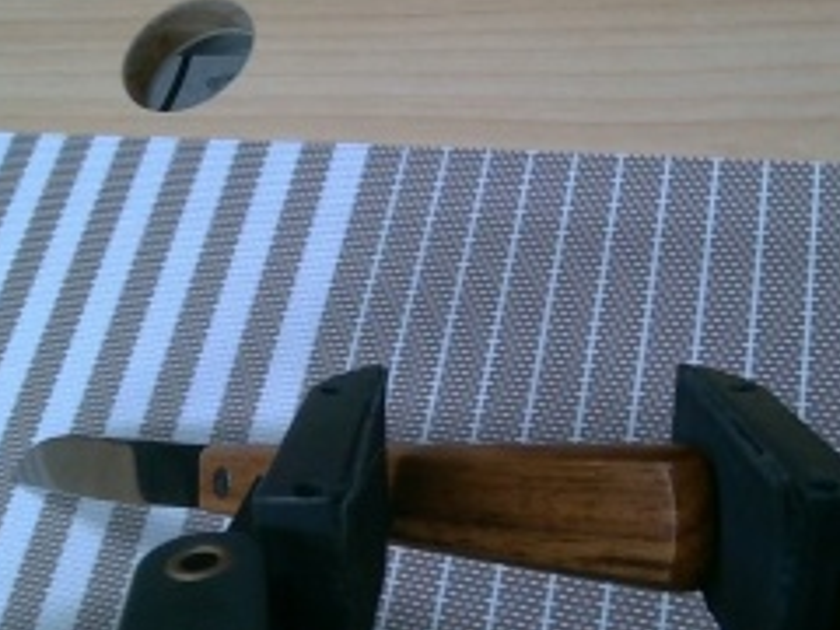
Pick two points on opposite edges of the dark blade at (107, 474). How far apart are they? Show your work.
Actual size ≈ 1.5 cm
Edge pixels: (106, 497), (110, 438)
Size in pixels = √((110 − 106)² + (497 − 438)²) = 59 px
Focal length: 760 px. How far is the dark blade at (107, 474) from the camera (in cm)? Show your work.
Distance from the camera = focal length × actual size ÷ size in pixels = 760 × 1.5 ÷ 59 = 19.3 cm
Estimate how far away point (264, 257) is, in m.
0.225
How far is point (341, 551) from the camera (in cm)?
7.3
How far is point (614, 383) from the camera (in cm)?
19.0
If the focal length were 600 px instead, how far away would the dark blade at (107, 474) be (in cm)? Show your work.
Distance from the camera = focal length × actual size ÷ size in pixels = 600 × 1.5 ÷ 59 = 15.3 cm
